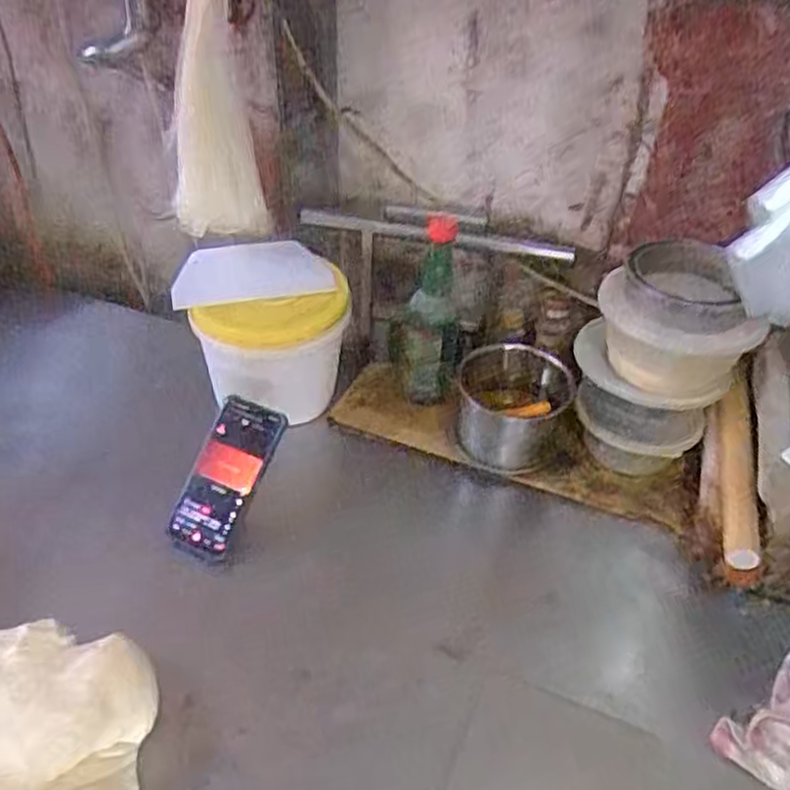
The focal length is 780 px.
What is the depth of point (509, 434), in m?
0.892
